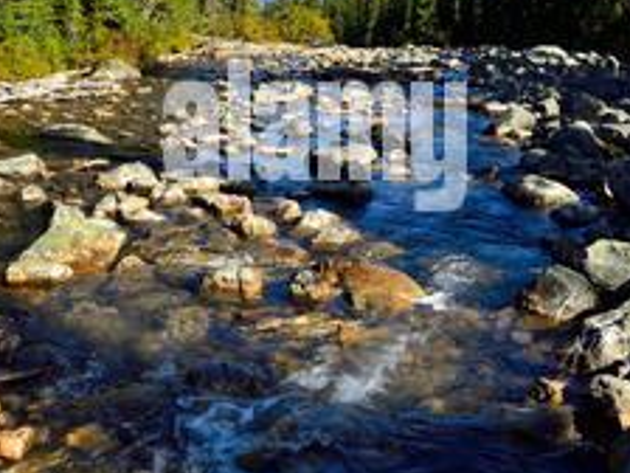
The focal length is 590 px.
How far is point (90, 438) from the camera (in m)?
4.246
